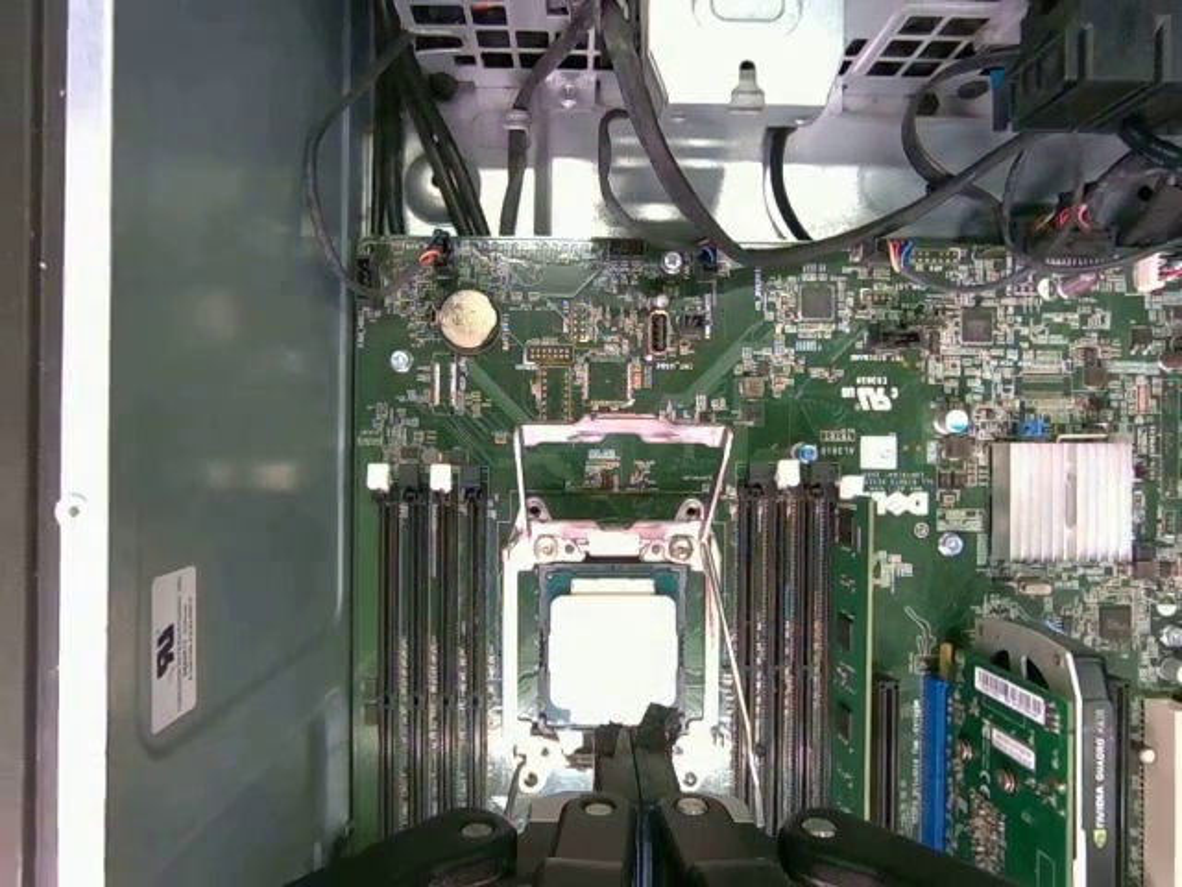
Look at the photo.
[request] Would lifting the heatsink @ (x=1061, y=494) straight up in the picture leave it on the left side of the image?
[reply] No
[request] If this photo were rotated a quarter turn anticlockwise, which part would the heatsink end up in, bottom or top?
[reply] Top
